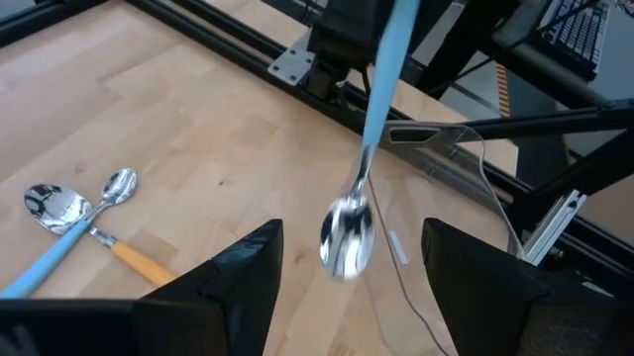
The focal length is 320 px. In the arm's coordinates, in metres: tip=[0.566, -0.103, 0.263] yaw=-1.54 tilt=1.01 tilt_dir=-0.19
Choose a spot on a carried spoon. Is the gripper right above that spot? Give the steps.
Carried spoon: at (349, 232)
Going straight down, the gripper lands at: (247, 348)
Gap right in the image ≈ 0.018 m
Gap up in the image ≈ 0.023 m
Image right, in the arm's axes = (cos(yaw), sin(yaw)) = (cos(-1.54), sin(-1.54)) = (0.031, -1.000)
Image up, in the arm's axes = (-sin(yaw), cos(yaw)) = (1.000, 0.031)
Move = gap right · image right + gap up · image up = 0.018 · (0.031, -1.000) + 0.023 · (1.000, 0.031) = (0.024, -0.017) m
Goal = tip + move = (0.566, -0.103) + (0.024, -0.017) = (0.590, -0.120) m
Distance to move = √(0.024² + (-0.017)²) = 0.029 m
Lined up (within 0.02 m)? 0.029 ≥ 0.02, so no
